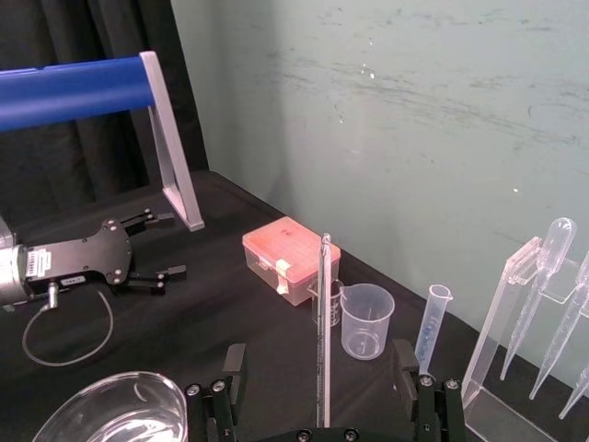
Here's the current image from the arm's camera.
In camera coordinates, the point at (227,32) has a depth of 106.6 cm.
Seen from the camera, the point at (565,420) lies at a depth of 33.6 cm.
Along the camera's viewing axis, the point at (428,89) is 64.1 cm out.
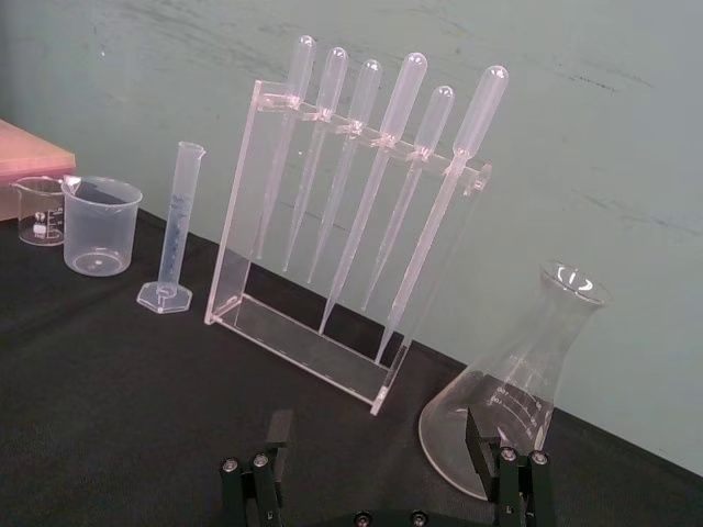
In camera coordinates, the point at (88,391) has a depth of 26.2 cm.
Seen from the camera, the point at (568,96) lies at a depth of 53.2 cm.
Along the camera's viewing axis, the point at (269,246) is 76.4 cm out.
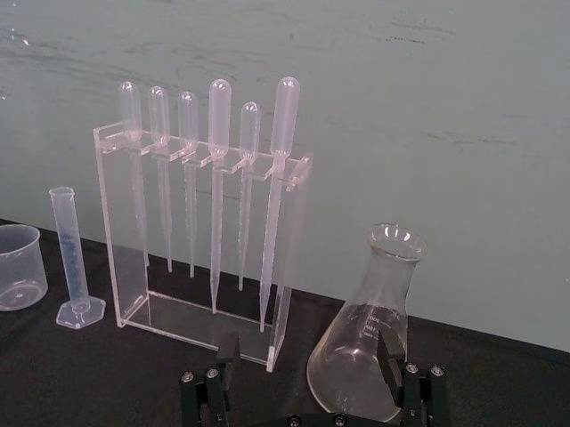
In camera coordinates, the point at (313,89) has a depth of 56.0 cm.
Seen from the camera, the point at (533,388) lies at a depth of 33.3 cm.
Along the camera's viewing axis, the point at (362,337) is 25.2 cm out.
